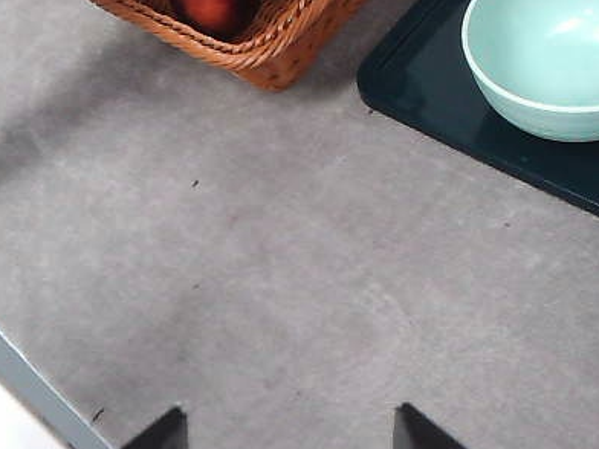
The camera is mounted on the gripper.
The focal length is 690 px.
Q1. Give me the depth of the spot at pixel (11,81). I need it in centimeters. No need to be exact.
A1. about 55 cm

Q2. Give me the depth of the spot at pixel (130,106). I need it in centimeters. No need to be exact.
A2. about 50 cm

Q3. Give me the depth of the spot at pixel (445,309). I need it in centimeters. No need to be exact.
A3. about 36 cm

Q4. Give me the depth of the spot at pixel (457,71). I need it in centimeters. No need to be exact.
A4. about 43 cm

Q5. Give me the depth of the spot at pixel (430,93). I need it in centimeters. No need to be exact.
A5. about 43 cm

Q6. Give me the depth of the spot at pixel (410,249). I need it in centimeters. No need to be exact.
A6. about 38 cm

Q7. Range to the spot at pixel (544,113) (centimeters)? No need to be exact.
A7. about 34 cm

